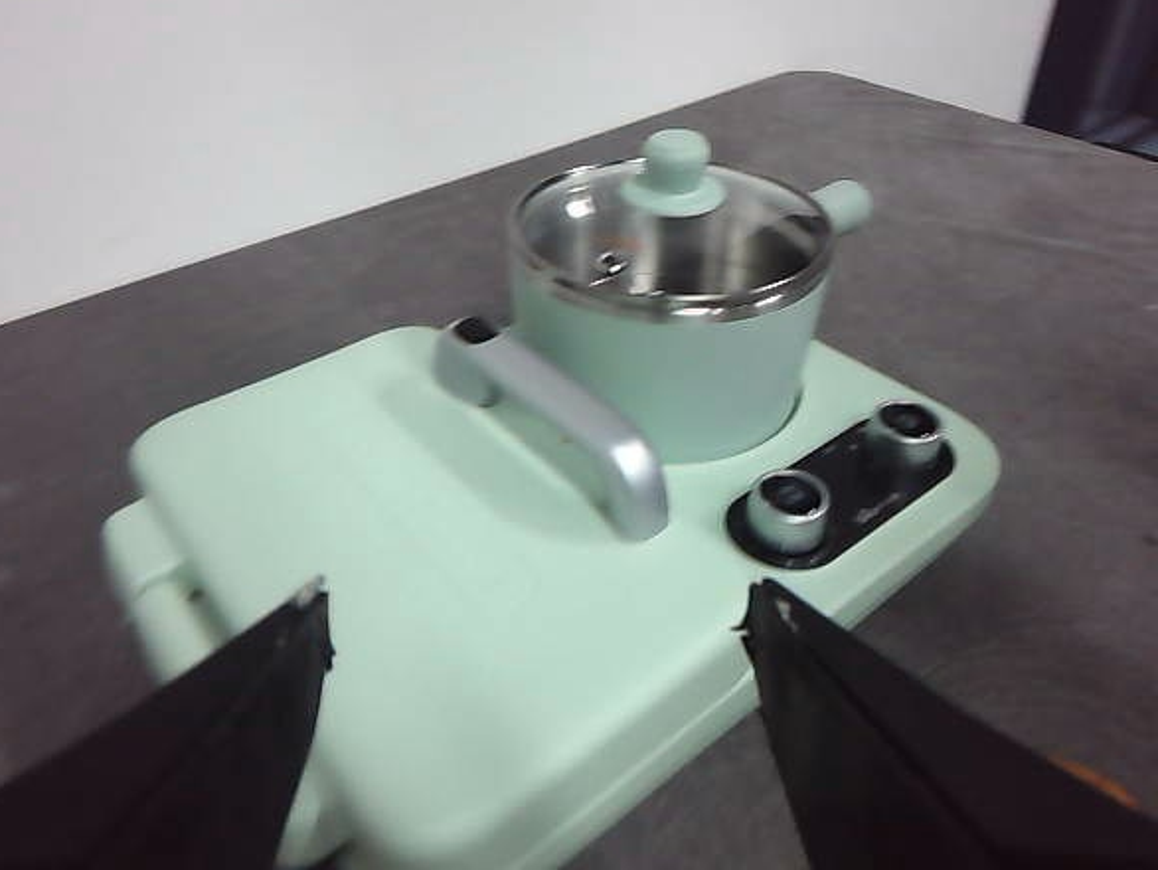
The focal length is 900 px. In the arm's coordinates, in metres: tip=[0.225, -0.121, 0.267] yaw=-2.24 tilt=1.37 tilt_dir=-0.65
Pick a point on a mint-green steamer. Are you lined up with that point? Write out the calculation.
Mint-green steamer: pixel (668, 341)
Where the gripper would land if lowered straight down: below the picture
Error right in the picture ≈ 0.047 m
Error up in the picture ≈ 0.254 m
Picture right, in the arm's axes = (cos(yaw), sin(yaw)) = (cos(-2.24), sin(-2.24)) = (-0.620, -0.784)
Picture up, in the arm's axes = (-sin(yaw), cos(yaw)) = (0.784, -0.620)
Move = error right * picture right + error up * picture up = 0.047 * (-0.620, -0.784) + 0.254 * (0.784, -0.620) = (0.170, -0.194) m
Goal = tip + move = (0.225, -0.121) + (0.170, -0.194) = (0.395, -0.315) m
Length of the move = sqrt(0.170^2 + (-0.194)^2) = 0.258 m
Lined up (within 0.02 m)? 0.258 >= 0.02, so no
